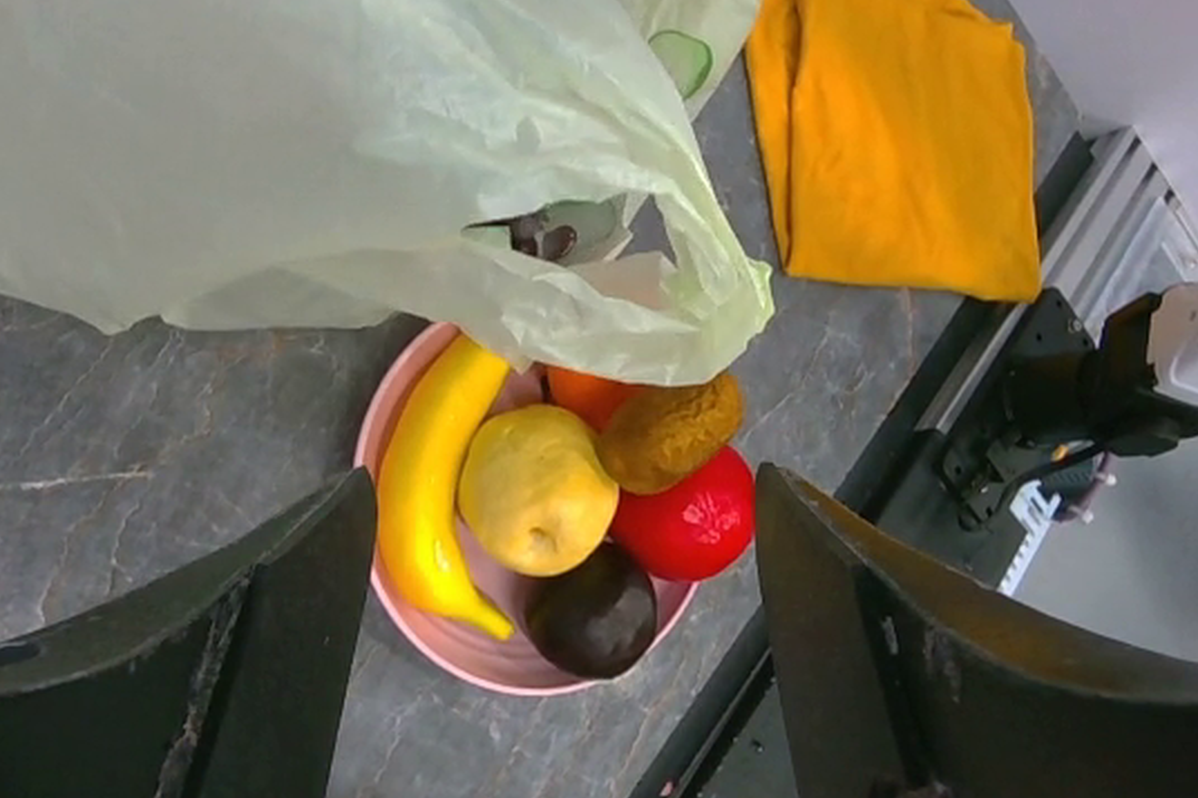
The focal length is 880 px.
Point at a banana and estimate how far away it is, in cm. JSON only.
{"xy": [421, 555], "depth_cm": 39.1}
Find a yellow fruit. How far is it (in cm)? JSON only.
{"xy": [537, 488], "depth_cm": 38.3}
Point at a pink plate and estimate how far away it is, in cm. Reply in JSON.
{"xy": [510, 667], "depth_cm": 42.2}
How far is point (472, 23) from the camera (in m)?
0.179
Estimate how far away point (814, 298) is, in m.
0.569
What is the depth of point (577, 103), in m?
0.193
